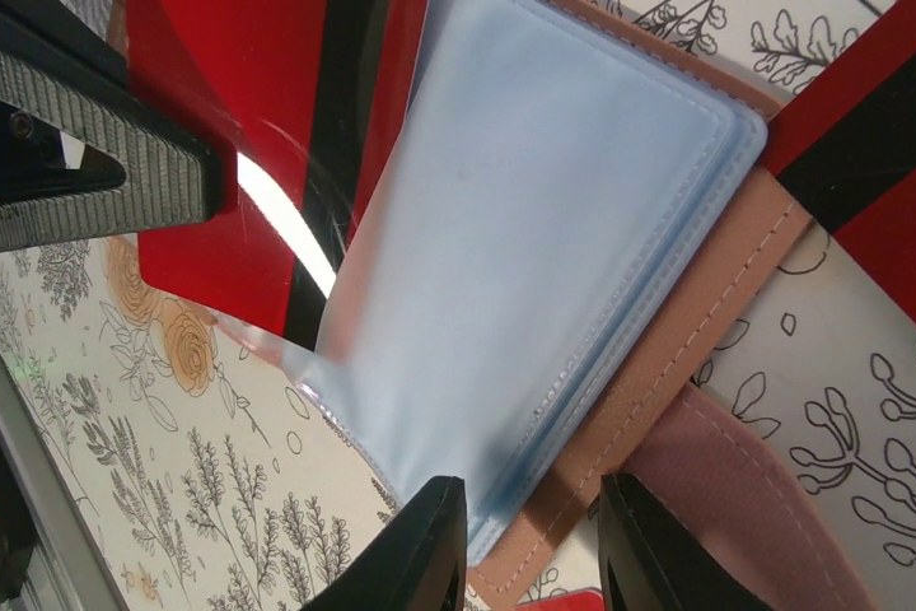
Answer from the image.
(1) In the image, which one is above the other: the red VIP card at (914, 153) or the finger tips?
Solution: The red VIP card at (914, 153).
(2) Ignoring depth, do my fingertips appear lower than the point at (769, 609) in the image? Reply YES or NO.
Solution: NO.
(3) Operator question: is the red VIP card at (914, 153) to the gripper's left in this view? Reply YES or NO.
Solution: NO.
